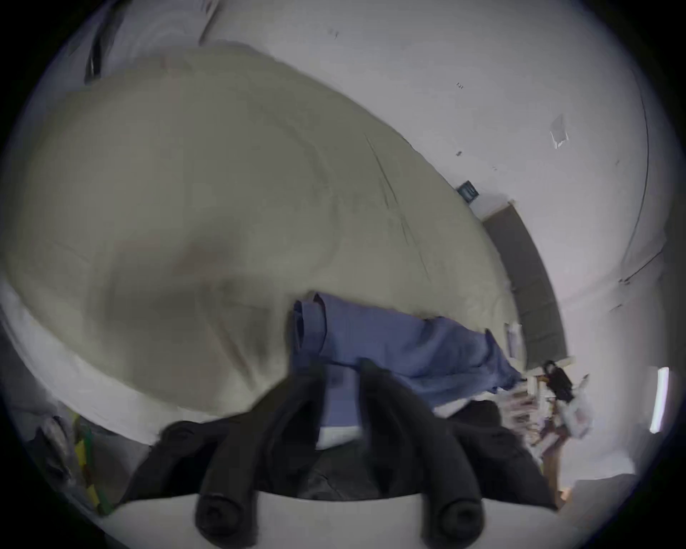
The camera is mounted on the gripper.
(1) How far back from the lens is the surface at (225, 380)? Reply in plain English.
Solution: Around 11.8cm.
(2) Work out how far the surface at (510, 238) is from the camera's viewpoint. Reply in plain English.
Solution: Close to 105.8cm.
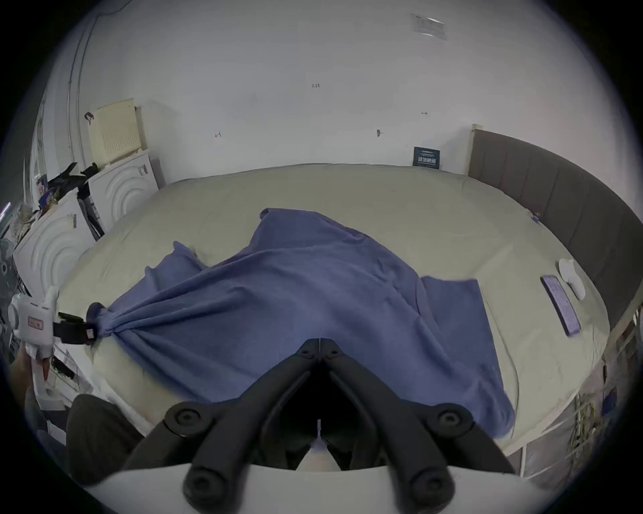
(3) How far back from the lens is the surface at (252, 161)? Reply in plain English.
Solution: Around 102.6cm.
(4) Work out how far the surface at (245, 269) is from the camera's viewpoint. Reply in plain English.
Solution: Close to 25.3cm.
